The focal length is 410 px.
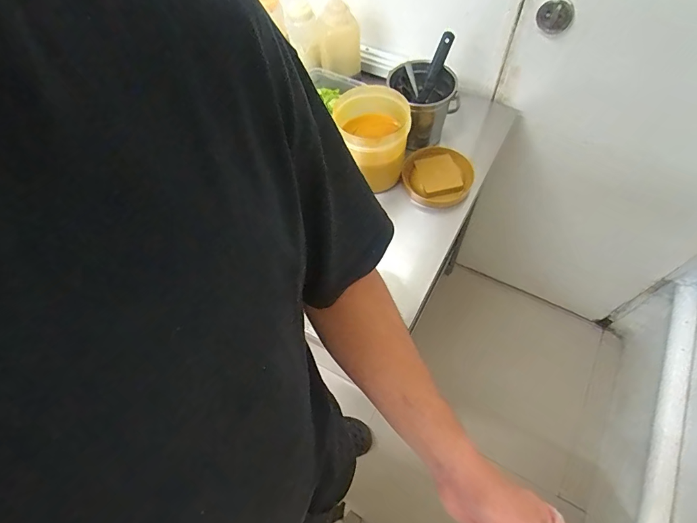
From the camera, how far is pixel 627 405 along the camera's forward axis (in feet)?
3.89

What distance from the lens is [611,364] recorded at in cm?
124.6

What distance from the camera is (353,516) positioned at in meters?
1.12

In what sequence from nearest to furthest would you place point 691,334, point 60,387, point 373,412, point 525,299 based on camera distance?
point 60,387, point 691,334, point 373,412, point 525,299

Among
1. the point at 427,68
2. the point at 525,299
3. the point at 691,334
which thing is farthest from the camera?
the point at 525,299

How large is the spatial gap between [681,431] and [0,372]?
1153mm

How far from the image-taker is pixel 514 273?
4.566 feet

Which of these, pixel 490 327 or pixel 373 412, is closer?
pixel 373 412

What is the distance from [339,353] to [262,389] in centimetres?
8.7

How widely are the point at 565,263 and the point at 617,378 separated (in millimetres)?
378

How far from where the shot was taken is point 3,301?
31.6cm

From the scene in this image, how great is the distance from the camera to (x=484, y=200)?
1273 millimetres

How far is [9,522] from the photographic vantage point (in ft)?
0.90

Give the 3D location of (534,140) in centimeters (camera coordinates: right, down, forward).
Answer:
(44.8, -29.2, 97.6)

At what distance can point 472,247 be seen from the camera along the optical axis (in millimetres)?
1420

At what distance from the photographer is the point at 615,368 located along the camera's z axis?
1240mm

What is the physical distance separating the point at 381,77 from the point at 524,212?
624 millimetres

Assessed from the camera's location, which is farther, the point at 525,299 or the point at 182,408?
the point at 525,299

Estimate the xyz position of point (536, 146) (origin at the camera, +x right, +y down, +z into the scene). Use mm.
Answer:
(468, -286, 1010)

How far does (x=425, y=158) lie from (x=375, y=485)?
3.201ft

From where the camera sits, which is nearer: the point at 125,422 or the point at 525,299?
the point at 125,422

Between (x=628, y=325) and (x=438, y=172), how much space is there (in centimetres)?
91.2

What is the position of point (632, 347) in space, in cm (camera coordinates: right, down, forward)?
(89.4, 27.3, 127.7)
